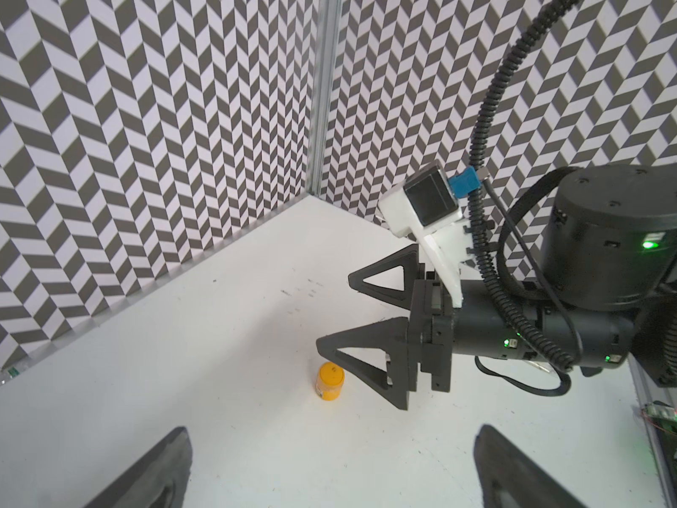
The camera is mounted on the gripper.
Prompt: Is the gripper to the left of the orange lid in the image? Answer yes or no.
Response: Yes

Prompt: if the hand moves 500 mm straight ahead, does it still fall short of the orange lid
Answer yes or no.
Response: No

